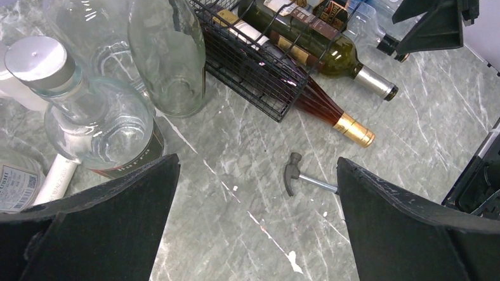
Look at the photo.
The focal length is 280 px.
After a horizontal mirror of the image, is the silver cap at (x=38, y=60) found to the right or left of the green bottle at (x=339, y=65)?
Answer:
Right
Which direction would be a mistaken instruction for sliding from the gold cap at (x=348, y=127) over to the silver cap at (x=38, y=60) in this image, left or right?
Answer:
Right
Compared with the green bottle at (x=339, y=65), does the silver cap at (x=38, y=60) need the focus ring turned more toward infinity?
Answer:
No
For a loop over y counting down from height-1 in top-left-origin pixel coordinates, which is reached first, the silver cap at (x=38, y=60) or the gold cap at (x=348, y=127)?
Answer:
The gold cap
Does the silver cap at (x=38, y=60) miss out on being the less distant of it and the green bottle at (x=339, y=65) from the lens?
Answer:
No
